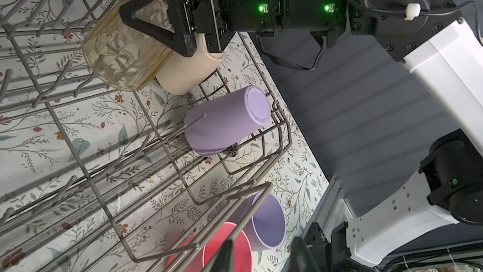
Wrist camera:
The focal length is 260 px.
If the beige plastic tumbler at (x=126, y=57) were moved halfway toward the smaller-looking lilac cup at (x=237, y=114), would it then be left of the smaller-looking lilac cup in the camera's view? -> yes
If the beige plastic tumbler were stacked directly on top of the smaller-looking lilac cup, which way would the beige plastic tumbler have to shift sideways in the image: left or right? -> right
Which has less clearance from the photo's top edge, the smaller-looking lilac cup or the beige plastic tumbler? -> the beige plastic tumbler
